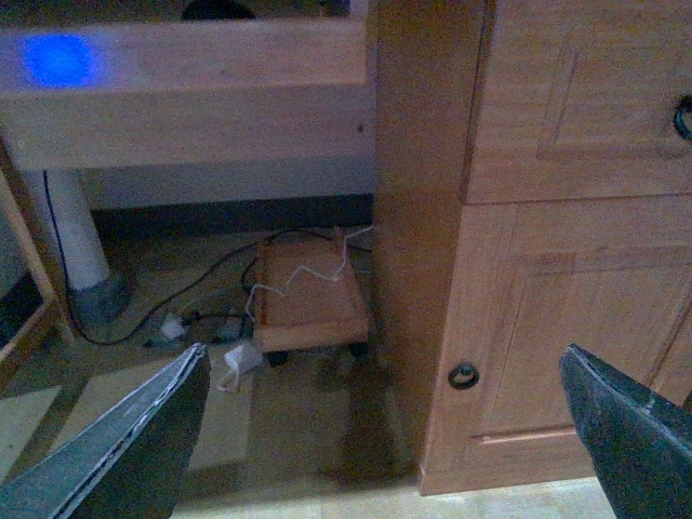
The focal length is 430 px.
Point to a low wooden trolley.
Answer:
(310,295)

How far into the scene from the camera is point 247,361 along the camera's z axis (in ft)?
3.286

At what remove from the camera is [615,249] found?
0.488 metres

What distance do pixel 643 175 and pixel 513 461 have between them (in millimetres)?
463

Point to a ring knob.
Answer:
(464, 376)

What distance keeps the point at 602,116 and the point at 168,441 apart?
1.480ft

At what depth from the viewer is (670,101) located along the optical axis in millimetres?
395

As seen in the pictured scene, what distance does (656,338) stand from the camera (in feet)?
1.890

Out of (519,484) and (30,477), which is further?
(519,484)

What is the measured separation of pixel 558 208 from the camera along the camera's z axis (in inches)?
17.63

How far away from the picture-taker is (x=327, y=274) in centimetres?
119.9

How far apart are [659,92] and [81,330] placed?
1.270 metres

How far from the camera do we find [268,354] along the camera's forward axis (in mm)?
990

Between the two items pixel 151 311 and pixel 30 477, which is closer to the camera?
pixel 30 477

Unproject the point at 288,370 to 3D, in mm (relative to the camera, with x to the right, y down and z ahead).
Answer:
(-133, 241, 981)

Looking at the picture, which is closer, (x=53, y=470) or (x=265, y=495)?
(x=53, y=470)

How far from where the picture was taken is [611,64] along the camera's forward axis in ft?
1.227

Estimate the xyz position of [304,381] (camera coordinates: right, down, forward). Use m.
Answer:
(-0.093, 0.258, 0.953)

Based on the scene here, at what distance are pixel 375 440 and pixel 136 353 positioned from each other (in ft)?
2.087
